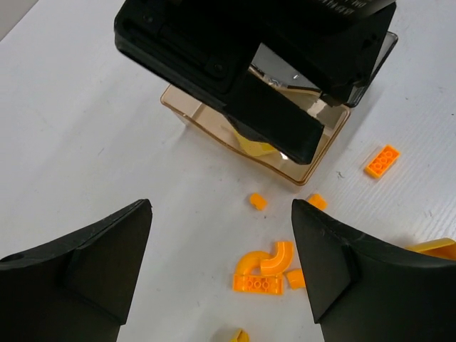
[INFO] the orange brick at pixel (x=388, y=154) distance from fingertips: 8 inches
